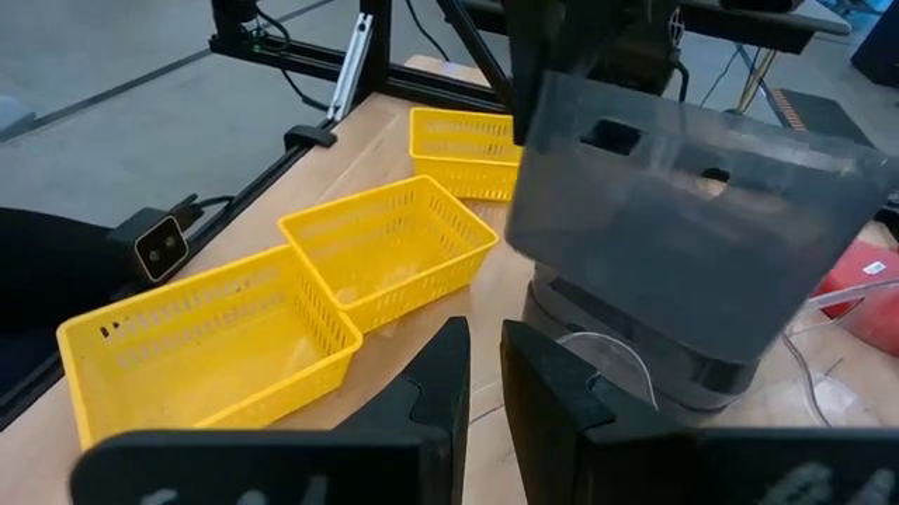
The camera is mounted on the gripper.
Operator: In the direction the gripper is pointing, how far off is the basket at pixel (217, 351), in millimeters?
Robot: 195 mm.
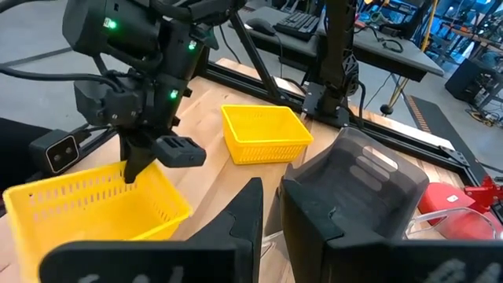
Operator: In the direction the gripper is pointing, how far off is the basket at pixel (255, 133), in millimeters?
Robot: 410 mm.
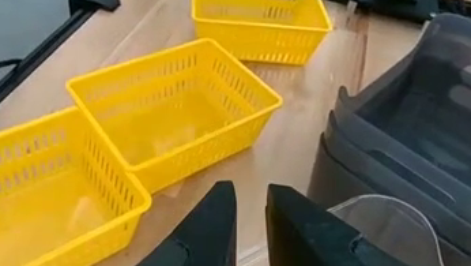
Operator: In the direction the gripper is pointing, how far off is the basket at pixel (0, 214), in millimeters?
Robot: 191 mm.
